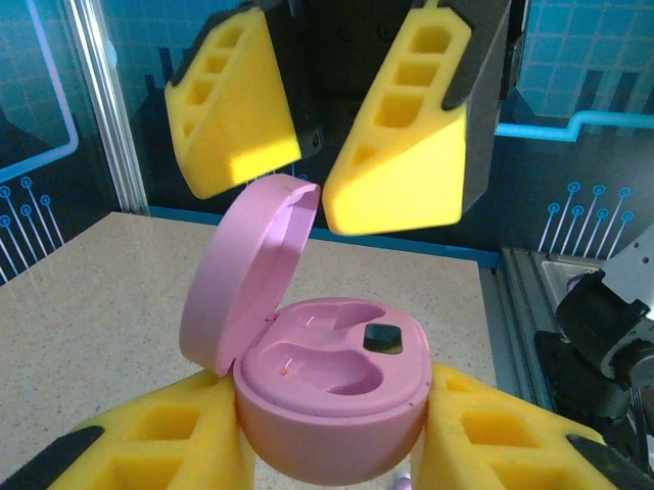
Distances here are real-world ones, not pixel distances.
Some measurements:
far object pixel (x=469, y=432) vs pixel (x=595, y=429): pixel (x=595, y=429)
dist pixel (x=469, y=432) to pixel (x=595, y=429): 44 centimetres
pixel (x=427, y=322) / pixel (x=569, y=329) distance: 19 centimetres
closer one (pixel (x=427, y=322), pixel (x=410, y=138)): pixel (x=410, y=138)
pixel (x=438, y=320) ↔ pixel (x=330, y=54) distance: 45 centimetres
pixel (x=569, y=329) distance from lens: 38 centimetres
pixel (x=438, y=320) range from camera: 54 centimetres
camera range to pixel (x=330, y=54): 15 centimetres
